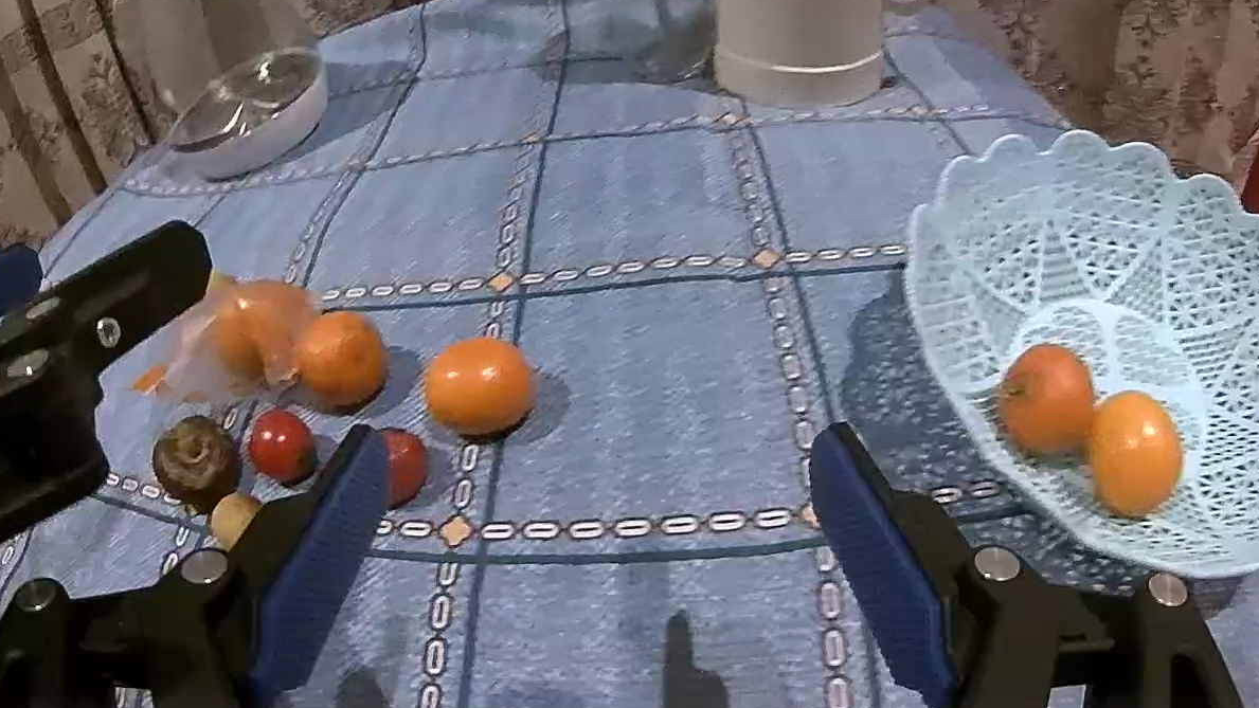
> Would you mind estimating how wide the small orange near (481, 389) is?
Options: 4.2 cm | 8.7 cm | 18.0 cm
4.2 cm
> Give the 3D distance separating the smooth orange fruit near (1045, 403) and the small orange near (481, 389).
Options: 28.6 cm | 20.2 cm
20.2 cm
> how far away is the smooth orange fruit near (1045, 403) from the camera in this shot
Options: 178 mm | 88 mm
178 mm
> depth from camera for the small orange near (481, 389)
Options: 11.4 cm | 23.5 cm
23.5 cm
